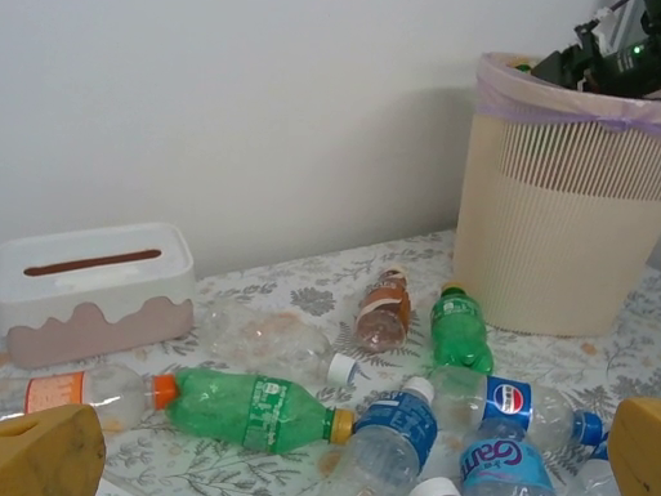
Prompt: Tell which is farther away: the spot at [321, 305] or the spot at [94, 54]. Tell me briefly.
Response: The spot at [321, 305], I'd say.

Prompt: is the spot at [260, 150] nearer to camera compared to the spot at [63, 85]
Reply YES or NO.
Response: NO.

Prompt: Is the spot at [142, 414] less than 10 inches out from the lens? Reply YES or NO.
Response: NO.

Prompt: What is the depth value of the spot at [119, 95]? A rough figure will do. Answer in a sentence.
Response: The camera is 23 inches from the spot at [119, 95].

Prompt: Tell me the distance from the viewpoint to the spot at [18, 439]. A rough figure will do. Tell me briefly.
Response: Maybe 3 inches.

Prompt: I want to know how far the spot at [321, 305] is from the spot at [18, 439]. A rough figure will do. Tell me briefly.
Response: About 23 inches, straight-line.

